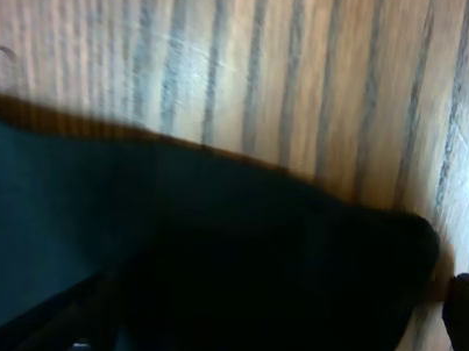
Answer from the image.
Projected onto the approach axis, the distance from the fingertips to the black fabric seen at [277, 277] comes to 5mm.
